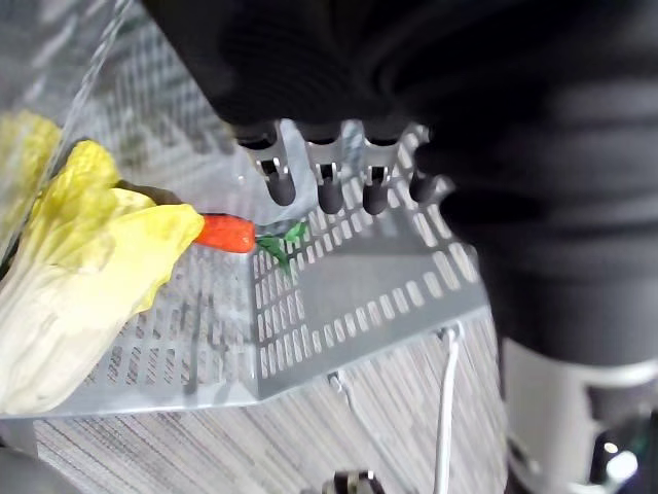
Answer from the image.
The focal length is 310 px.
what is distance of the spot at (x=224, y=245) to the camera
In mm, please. It's 335 mm away.
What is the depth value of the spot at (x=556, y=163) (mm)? Estimated at 47 mm.
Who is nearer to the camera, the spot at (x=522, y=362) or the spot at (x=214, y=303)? Closer: the spot at (x=522, y=362)
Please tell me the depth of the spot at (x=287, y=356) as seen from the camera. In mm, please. The depth is 325 mm.
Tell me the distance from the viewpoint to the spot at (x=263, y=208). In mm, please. It's roughly 339 mm from the lens.
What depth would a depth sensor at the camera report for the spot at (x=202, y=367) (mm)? Close to 309 mm.
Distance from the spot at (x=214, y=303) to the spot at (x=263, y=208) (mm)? 116 mm or so.
